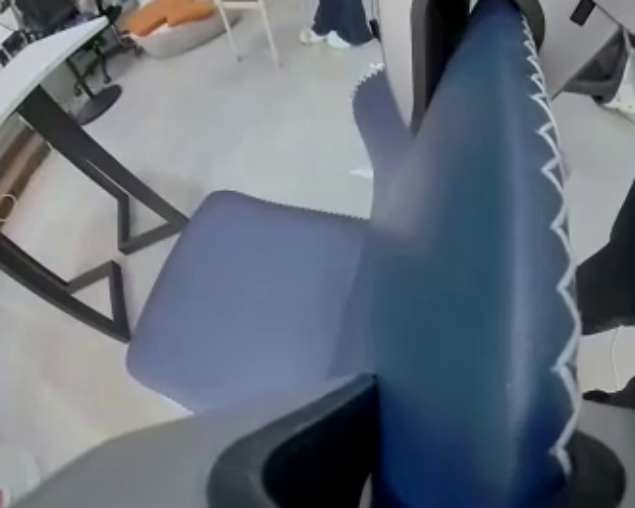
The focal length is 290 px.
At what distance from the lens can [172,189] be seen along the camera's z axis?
1310 mm

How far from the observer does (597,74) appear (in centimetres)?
52.4

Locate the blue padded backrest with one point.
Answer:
[468, 285]

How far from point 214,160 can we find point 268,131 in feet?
0.918

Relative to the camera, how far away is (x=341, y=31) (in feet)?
5.085

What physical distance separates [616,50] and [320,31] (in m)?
1.703

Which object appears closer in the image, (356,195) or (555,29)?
(555,29)

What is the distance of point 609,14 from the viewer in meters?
0.049

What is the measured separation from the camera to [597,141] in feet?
2.999

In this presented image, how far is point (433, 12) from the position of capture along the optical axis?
0.100 metres

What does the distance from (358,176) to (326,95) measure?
0.584 m

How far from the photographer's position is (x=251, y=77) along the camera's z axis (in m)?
1.599

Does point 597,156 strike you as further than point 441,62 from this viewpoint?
Yes

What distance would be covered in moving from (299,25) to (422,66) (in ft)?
7.654

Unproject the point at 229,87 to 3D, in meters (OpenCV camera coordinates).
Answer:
(-0.554, -0.948, 1.595)

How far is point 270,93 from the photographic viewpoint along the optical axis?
148.8 cm

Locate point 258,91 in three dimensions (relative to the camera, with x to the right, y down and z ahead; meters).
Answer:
(-0.361, -0.881, 1.515)

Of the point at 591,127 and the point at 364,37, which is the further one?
the point at 364,37
